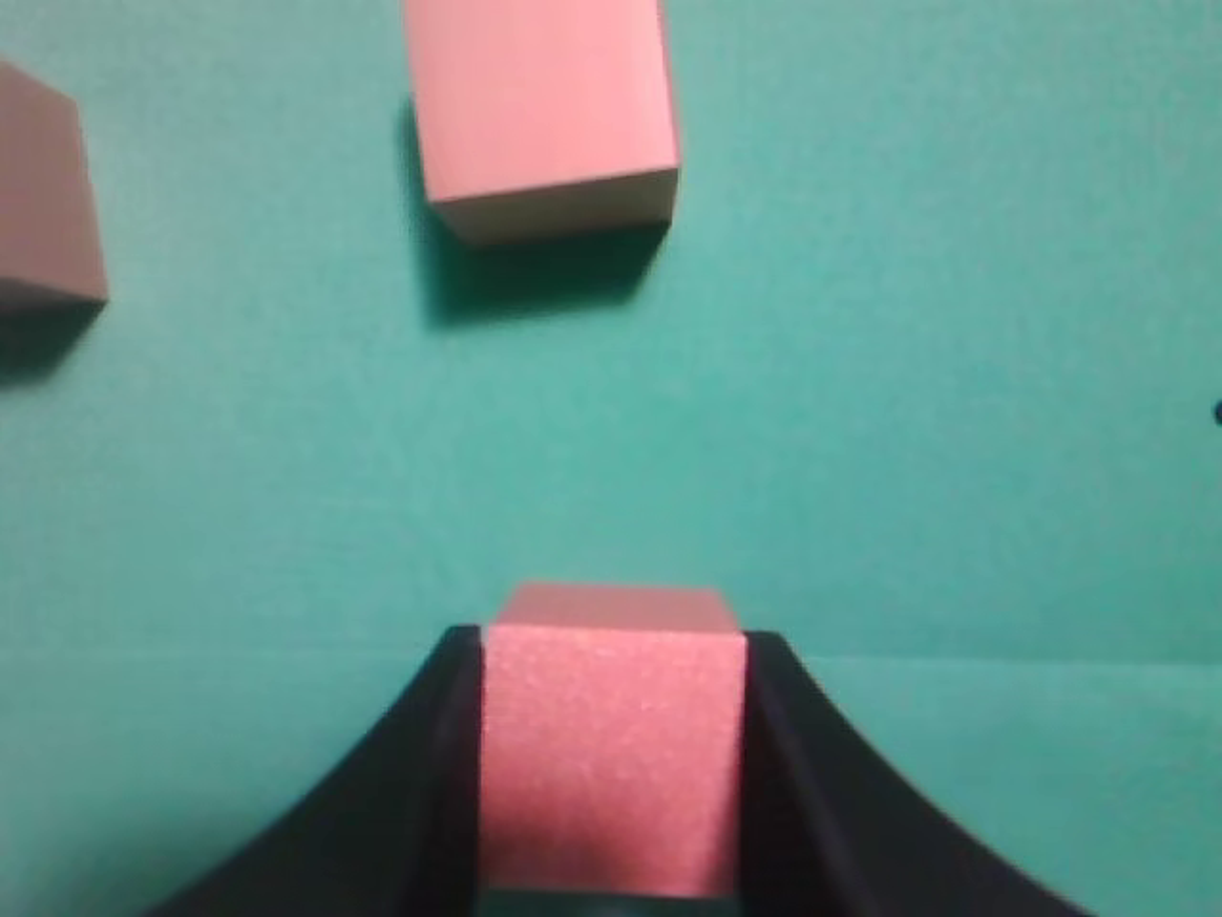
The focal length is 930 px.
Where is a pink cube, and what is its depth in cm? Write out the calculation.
Location: (545, 106)
Opposite edges: (419, 125), (671, 95)
Apparent span = √((671 - 419)² + (125 - 95)²) = 254 px
Physical span ≈ 2.9 cm
Depth = focal length · physical span / apparent span = 930 · 2.9 / 254 = 10.6 cm
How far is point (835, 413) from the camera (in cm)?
14.1
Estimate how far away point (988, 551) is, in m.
0.142
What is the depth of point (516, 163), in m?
0.108
